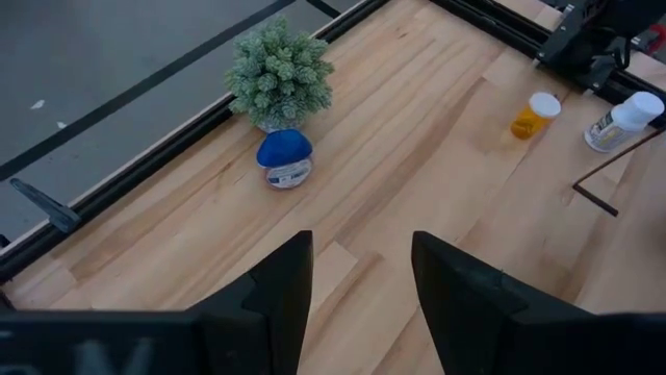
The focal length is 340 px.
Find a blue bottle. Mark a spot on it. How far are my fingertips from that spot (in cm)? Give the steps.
Where the fingertips would meet: at (366, 249), depth: about 11.0 cm
Blue bottle: at (283, 156), depth: about 40.8 cm
Forward = object depth - fingertip depth = 40.8 - 11.0 = 29.8 cm
Right of the fingertips: about -7.3 cm
Down from the fingertips: about -6.0 cm
Total distance = sqrt(forward^2 + right^2 + down^2) = sqrt(29.8^2 + (-7.3)^2 + (-6.0)^2) = 31.3 cm
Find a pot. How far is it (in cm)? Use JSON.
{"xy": [279, 126], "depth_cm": 45.2}
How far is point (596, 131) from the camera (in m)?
0.544
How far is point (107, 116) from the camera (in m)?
1.535
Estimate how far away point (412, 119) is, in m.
0.558
